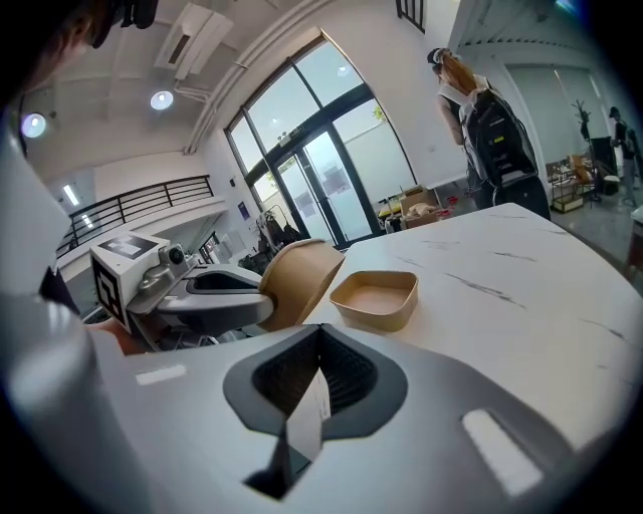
Question: distance from camera to the held container near 301,281? In feet, please.
Answer: 0.4

Question: Of the two, the spot at 222,188 and the spot at 221,260, which is closest to the camera?
Answer: spot at 222,188

Question: If you stretched a string from the held container near 301,281 straight to the spot at 191,226, how long would it be? In feet, please.
Answer: 18.4

Question: From where the camera is, is the spot at 191,226 the more distant one compared to the spot at 450,196? Return a boolean.
Answer: True

Question: Depth to the spot at 246,180, please. In feet, please.
Answer: 12.1

Question: Distance of the spot at 208,213 from the lens? In feet, please.
Answer: 12.2

Question: Does the spot at 202,151 fall at a range of less than 7.5 feet from the camera? Return a boolean.
Answer: False

